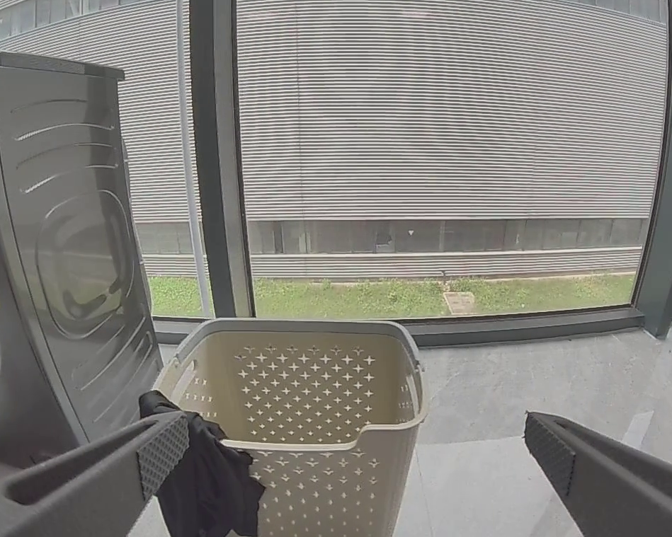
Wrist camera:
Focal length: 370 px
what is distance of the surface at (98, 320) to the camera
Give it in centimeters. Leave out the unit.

67.8

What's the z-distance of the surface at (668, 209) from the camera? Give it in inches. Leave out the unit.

37.9

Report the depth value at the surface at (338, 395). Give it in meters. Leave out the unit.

0.711

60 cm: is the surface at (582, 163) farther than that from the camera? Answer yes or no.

Yes.

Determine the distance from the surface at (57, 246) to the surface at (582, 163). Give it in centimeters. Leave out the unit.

136.5

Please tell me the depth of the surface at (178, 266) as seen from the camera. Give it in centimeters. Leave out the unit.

114.2

